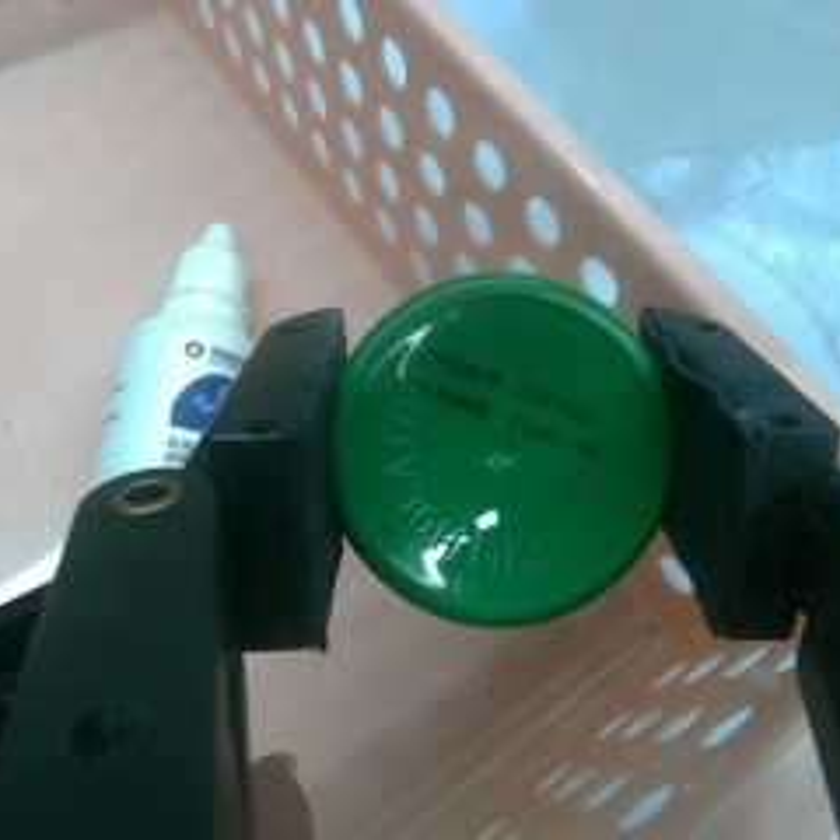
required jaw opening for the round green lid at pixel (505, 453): 36 millimeters
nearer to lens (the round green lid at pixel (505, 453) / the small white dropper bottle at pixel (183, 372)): the round green lid
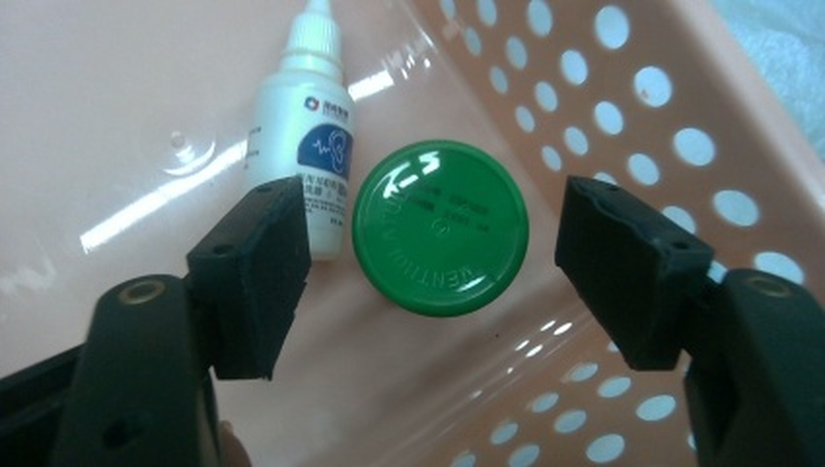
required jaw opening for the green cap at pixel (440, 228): 39 millimeters
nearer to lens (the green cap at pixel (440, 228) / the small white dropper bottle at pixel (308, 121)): the green cap
